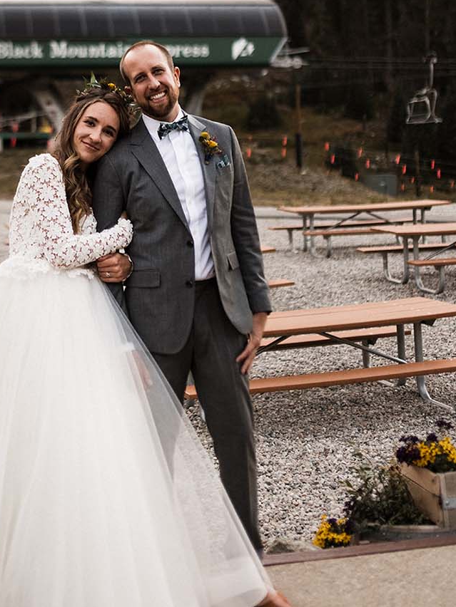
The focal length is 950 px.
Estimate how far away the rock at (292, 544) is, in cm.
429.7
